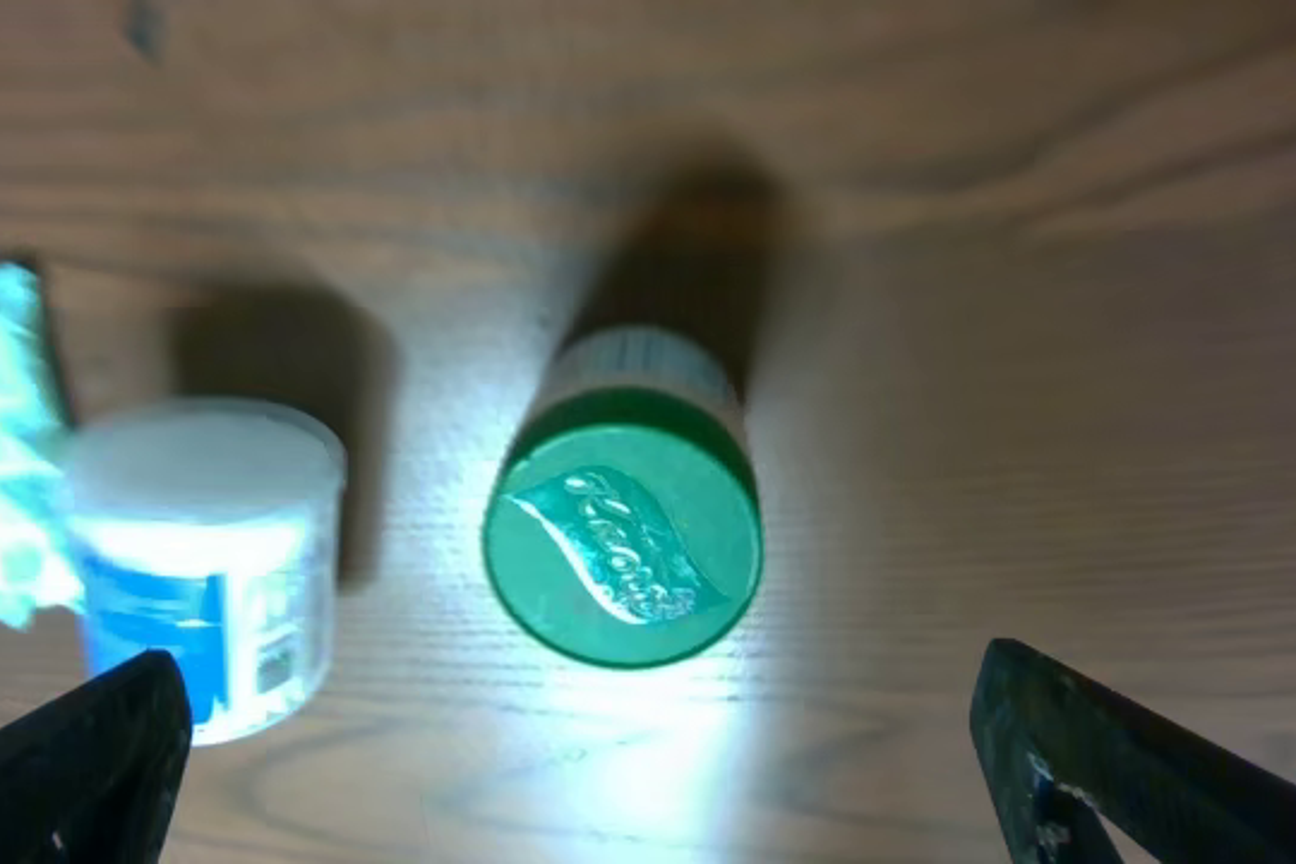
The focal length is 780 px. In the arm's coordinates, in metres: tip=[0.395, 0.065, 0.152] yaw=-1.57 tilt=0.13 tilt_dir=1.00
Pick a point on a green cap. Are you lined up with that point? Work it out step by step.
Green cap: at (625, 507)
Going straight down, the gripper lands at: (608, 469)
Error right in the image ~ 0.004 m
Error up in the image ~ -0.008 m
Image right, in the arm's axes = (cos(yaw), sin(yaw)) = (cos(-1.57), sin(-1.57)) = (0.001, -1.000)
Image up, in the arm's axes = (-sin(yaw), cos(yaw)) = (1.000, 0.001)
Move = error right * image right + error up * image up = 0.004 * (0.001, -1.000) + (-0.008) * (1.000, 0.001) = (-0.008, -0.004) m
Goal = tip + move = (0.395, 0.065) + (-0.008, -0.004) = (0.387, 0.061) m
Length of the move = sqrt((-0.008)**2 + (-0.004)**2) = 0.009 m
Lined up (within 0.02 m)? 0.009 < 0.02, so yes
